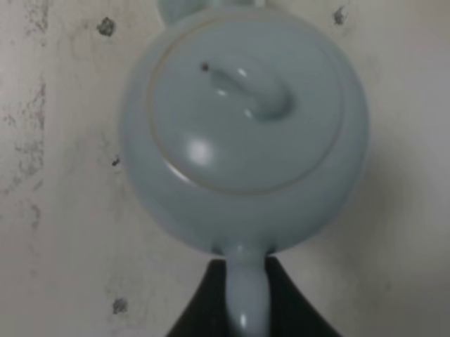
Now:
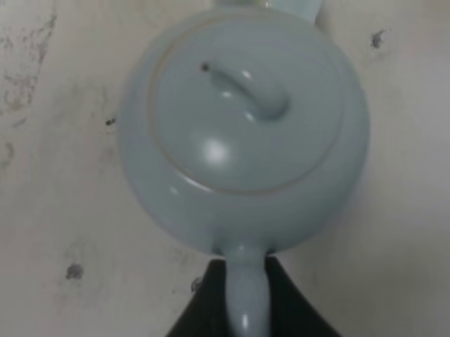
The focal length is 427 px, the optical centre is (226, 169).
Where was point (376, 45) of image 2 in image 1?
[339, 22]
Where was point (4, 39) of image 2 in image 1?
[7, 117]
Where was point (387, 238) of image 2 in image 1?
[408, 199]
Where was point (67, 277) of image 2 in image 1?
[115, 312]
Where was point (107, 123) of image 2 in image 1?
[113, 164]
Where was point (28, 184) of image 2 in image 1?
[59, 237]
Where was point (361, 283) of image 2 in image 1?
[396, 250]
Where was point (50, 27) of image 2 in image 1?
[42, 95]
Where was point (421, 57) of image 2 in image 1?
[387, 20]
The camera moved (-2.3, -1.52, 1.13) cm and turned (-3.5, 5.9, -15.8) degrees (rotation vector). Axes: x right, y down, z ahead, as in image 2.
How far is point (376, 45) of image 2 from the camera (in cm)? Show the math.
Match in image 1: (339, 22)
Lens distortion: small
Without the rotation = (339, 22) rotated by (3.5, -5.9, 15.8) degrees = (334, 27)
Disparity in x = 334 - 376 = -42 px
Pixels from centre = 334 - 226 = 108 px
Depth = (focal length * move right - pixels from centre * move ahead) / disparity = (427 * (-2.3) - 108 * 1.13) / (-42) = (-982.1 - 122.04) / (-42) = -1104.14 / (-42) = 26.3 cm
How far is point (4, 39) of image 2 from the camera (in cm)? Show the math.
Match in image 1: (7, 117)
Lens distortion: small
Without the rotation = (7, 117) rotated by (3.5, -5.9, 15.8) degrees = (-26, 18)
Disparity in x = -26 - 4 = -30 px
Pixels from centre = -26 - 226 = -252 px
Depth = (focal length * move right - pixels from centre * move ahead) / disparity = (427 * (-2.3) - (-252) * 1.13) / (-30) = (-982.1 - (-284.76)) / (-30) = -697.34 / (-30) = 23.2 cm
